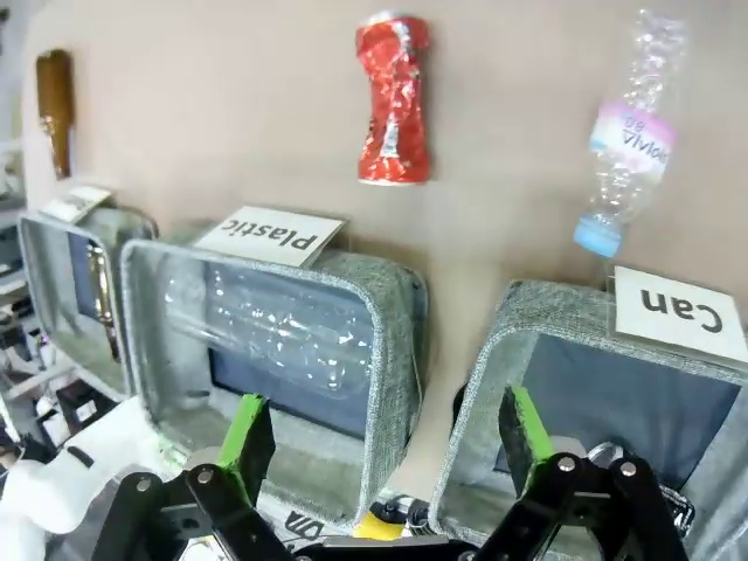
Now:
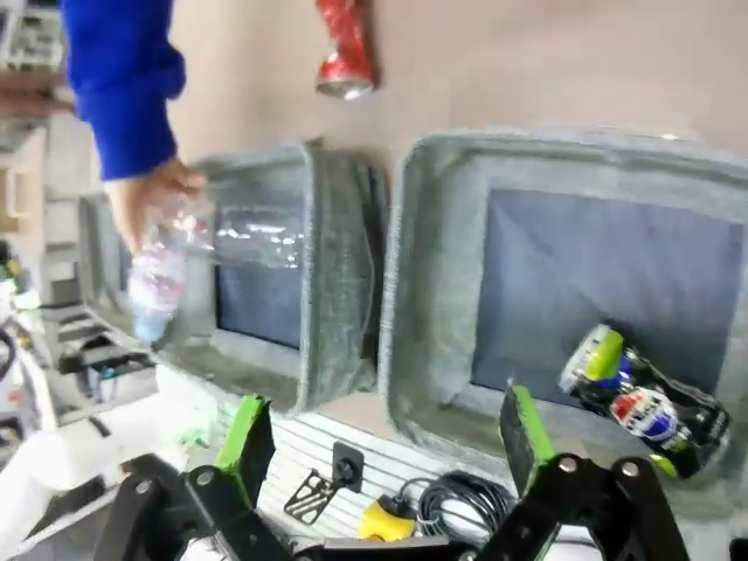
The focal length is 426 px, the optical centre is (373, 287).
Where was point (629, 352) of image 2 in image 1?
hidden
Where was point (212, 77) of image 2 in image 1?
[187, 98]
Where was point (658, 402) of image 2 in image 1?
hidden
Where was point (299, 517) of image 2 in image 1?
[302, 532]
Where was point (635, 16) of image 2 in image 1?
[722, 175]
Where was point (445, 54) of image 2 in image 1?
[516, 162]
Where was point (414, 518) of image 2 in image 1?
[403, 522]
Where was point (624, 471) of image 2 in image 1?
on the gripper
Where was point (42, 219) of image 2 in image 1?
out of view
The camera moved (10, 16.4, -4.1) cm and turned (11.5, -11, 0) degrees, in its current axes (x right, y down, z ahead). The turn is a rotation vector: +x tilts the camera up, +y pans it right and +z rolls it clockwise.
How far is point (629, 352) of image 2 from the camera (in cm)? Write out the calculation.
In image 1: hidden, so can't triangulate
Depth by eye ≈ 24.8 cm
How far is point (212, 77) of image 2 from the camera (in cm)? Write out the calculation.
In image 1: (187, 98)
Lens distortion: too large to triangulate
Depth by eye ≈ 48.9 cm
